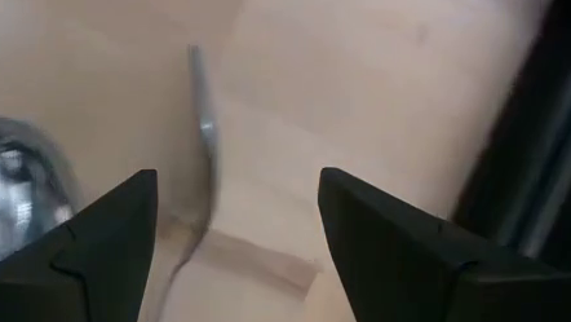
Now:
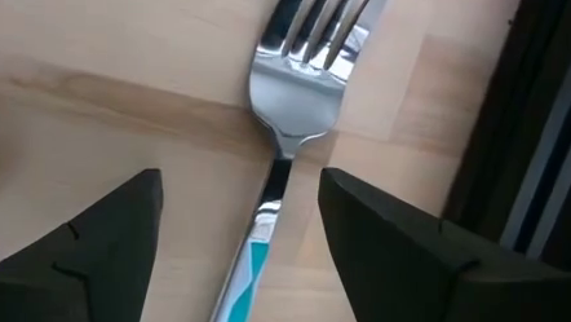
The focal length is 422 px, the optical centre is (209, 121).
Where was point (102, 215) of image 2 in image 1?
on the gripper
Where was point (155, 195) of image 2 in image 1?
on the gripper
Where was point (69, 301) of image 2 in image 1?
on the gripper
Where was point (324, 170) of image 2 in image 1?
on the gripper
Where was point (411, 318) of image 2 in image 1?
on the gripper
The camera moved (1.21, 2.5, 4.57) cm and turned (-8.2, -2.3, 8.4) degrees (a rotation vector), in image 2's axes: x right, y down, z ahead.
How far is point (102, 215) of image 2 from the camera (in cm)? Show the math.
In image 1: it moves with the camera, so can't triangulate
Depth by eye ≈ 7.8 cm
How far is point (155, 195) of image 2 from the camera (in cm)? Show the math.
In image 1: it moves with the camera, so can't triangulate
Depth by eye ≈ 9.9 cm
